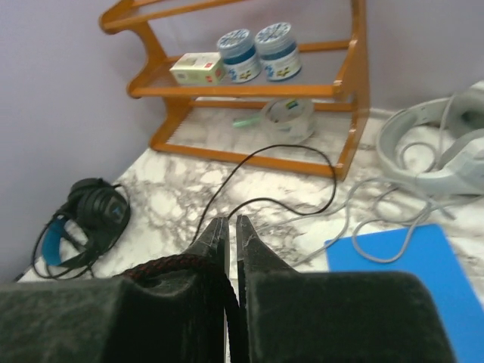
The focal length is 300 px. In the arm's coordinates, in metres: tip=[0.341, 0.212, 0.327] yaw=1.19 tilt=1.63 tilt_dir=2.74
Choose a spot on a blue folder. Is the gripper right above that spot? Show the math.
Blue folder: pixel (429, 257)
Where the gripper would land: below the picture
Gap right in the picture: about 0.162 m
Gap up in the picture: about 0.108 m
Picture right, in the arm's axes = (cos(yaw), sin(yaw)) = (cos(1.19), sin(1.19)) = (0.372, 0.928)
Picture up, in the arm's axes = (-sin(yaw), cos(yaw)) = (-0.928, 0.372)
Move = gap right * picture right + gap up * picture up = 0.162 * (0.372, 0.928) + 0.108 * (-0.928, 0.372) = (-0.040, 0.191) m
Goal = tip + move = (0.341, 0.212) + (-0.040, 0.191) = (0.301, 0.403) m
Length of the move = sqrt((-0.040)^2 + 0.191^2) = 0.195 m
Lined up (within 0.02 m)? 0.195 >= 0.02, so no
